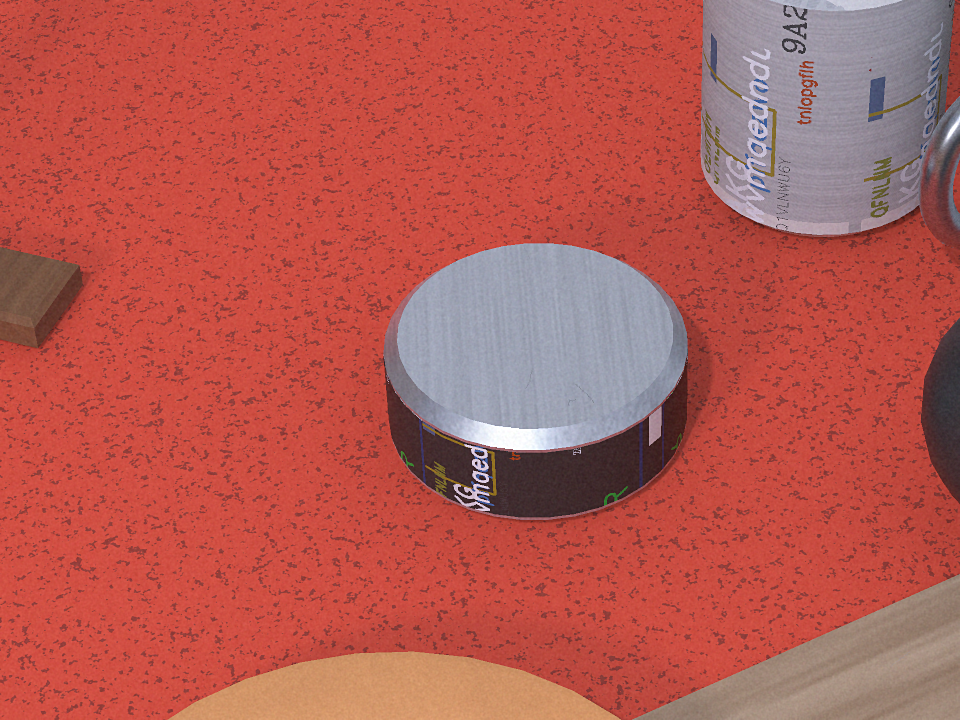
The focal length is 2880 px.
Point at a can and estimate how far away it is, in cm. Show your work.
Position in the image: (536, 381)
Edges: (386, 381), (687, 381)
Apparent span = 687 - 386 = 301 px
Real span ≈ 8.3 cm
Distance = focal length × real span / apparent span = 2880 × 8.3 / 301 = 79.4 cm
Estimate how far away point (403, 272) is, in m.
0.877
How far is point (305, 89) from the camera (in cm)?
94.6
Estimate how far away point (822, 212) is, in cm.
86.7
